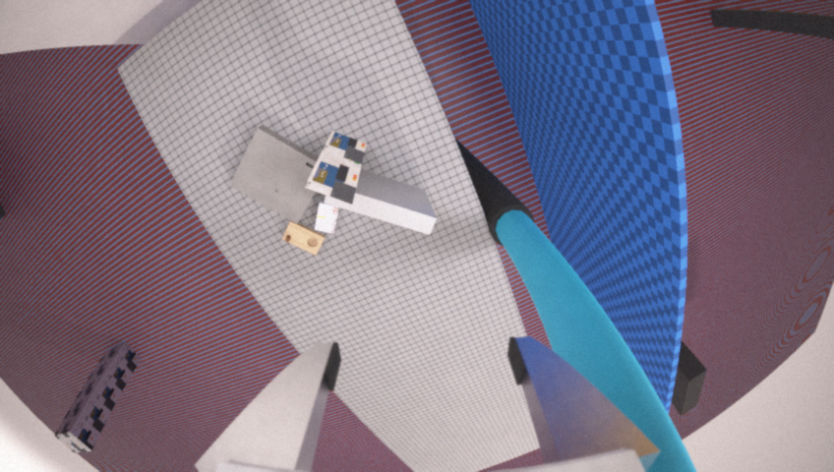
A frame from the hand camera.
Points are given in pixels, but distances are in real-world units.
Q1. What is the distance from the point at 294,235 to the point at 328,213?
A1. 8.1 centimeters

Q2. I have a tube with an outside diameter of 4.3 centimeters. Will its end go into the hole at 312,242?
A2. No

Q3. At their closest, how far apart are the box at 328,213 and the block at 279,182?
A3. 1.6 centimeters

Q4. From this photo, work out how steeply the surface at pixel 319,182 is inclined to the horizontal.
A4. 80°

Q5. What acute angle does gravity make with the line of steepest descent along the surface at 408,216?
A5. 89°

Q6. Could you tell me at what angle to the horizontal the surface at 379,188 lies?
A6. 90°

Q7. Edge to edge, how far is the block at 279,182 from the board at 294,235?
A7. 1.2 centimeters

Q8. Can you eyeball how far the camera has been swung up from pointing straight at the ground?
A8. 27°

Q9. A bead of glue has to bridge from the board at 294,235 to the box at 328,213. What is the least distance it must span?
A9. 0.7 centimeters

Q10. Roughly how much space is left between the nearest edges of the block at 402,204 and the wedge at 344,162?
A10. 1.0 centimeters

